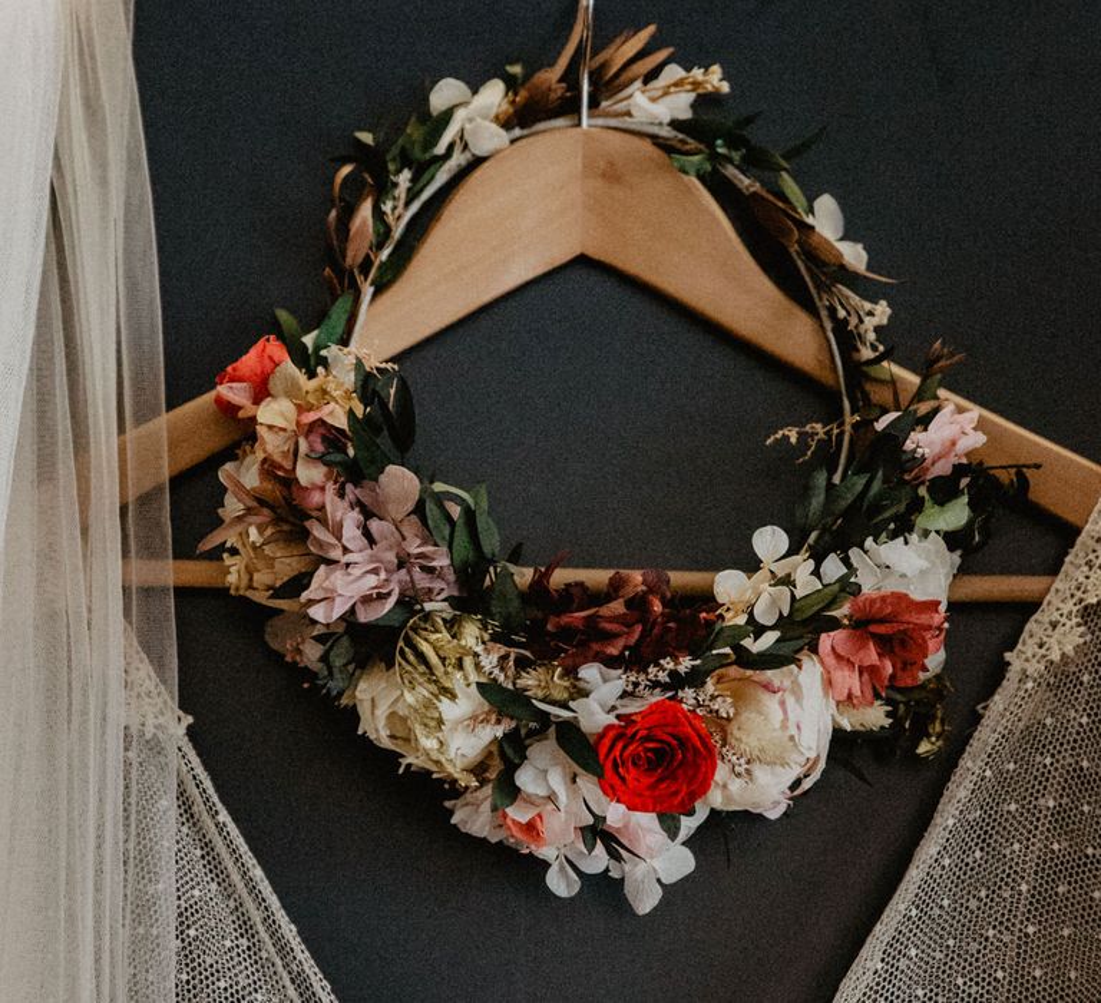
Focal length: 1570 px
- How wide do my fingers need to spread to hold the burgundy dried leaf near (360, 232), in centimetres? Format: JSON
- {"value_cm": 1.1}
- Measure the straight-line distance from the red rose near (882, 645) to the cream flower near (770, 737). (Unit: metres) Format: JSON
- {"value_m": 0.063}
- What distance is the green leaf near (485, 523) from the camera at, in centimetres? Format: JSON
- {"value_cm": 63.6}
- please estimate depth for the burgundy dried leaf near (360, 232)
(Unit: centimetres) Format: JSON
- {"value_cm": 66.7}
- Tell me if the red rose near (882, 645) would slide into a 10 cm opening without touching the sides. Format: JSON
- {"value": true}
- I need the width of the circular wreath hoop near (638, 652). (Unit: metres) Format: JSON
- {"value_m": 0.301}
